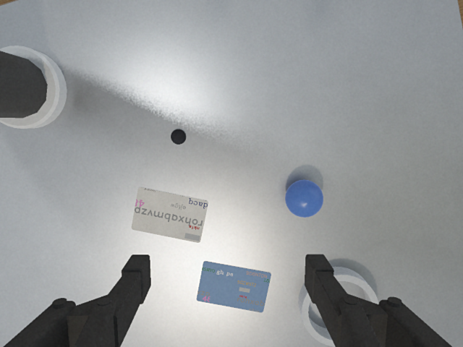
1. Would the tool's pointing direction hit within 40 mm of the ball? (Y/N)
N
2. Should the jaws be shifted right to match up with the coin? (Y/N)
N
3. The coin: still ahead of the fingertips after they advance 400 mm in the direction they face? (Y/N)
N
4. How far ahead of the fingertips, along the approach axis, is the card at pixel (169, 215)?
257 mm or so.
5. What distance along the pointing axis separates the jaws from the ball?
214 mm from the fingertips.
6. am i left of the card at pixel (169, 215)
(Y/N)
N
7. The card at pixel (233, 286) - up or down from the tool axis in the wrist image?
Down, in its own frame.
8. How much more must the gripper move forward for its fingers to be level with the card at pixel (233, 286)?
About 252 mm, forward only.
